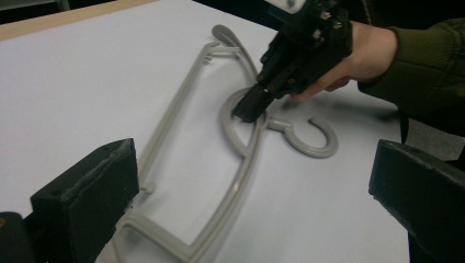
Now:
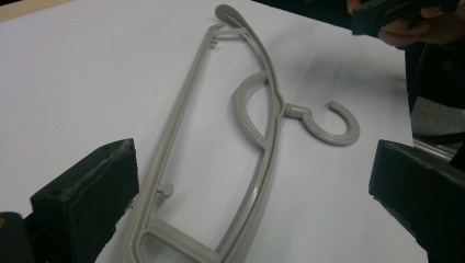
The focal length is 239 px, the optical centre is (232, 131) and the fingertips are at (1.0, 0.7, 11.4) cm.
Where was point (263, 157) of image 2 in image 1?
[243, 164]
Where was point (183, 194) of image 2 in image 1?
[166, 193]
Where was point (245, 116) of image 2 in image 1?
[230, 126]
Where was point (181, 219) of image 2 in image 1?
[162, 216]
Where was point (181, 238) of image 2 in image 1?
[160, 232]
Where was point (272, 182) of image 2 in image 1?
[251, 186]
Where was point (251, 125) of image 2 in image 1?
[235, 134]
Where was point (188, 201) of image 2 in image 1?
[170, 199]
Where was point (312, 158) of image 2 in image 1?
[290, 167]
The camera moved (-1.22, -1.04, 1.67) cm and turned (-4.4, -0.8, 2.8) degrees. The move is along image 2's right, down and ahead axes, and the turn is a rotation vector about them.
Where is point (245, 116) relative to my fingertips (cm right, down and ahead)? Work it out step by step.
Match in image 1: (230, 126)
Lens distortion: small
Corrected for the turn = (230, 126) rotated by (4.4, 0.8, -2.8) degrees = (233, 108)
Shift in x = 233 − 245 = -12 px
Pixels from centre = 233 − 232 = 1 px
Depth = (focal length × move right − pixels from centre × move ahead) ÷ shift = (239 × (-1.22) − 1 × 1.67) ÷ (-12) = (-291.58 − 1.67) ÷ (-12) = -293.25 ÷ (-12) = 24.4 cm
Right of the camera = (x − centre x) × depth ÷ focal length = (245 − 232) × 24.4 ÷ 239 = 1.3 cm
Down from the camera = (y − centre y) × depth ÷ focal length = (116 − 131) × 24.4 ÷ 239 = -1.5 cm
From the fingertips = (right, down, depth) − fingertips = (1.3, -1.5, 24.4) − (1.0, 0.7, 11.4) = (0.3, -2.2, 13.0) cm
Would the fingertips close on that exact spot? no
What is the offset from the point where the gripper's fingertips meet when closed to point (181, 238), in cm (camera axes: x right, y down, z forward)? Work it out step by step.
Match in image 1: (160, 232)
Lens distortion: small
Corrected for the turn = (160, 232) rotated by (4.4, 0.8, -2.8) degrees = (170, 214)
Shift in y = 214 − 238 = -24 px
Pixels from centre = 214 − 131 = 83 px
Depth = (focal length × move down − pixels from centre × move ahead) ÷ shift = (239 × (-1.04) − 83 × 1.67) ÷ (-24) = (-248.56 − 138.61) ÷ (-24) = -387.17 ÷ (-24) = 16.1 cm
Right of the camera = (x − centre x) × depth ÷ focal length = (181 − 232) × 16.1 ÷ 239 = -3.4 cm
Down from the camera = (y − centre y) × depth ÷ focal length = (238 − 131) × 16.1 ÷ 239 = 7.2 cm
From the fingertips = (right, down, depth) − fingertips = (-3.4, 7.2, 16.1) − (1.0, 0.7, 11.4) = (-4.4, 6.5, 4.7) cm
Would the fingertips close on that exact spot? no
